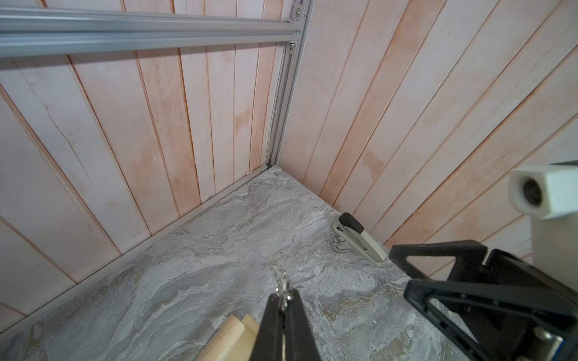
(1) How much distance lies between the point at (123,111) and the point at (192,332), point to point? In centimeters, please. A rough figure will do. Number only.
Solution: 36
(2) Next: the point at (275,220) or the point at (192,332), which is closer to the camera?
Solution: point at (192,332)
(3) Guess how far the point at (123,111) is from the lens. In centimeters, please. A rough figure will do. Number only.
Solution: 30
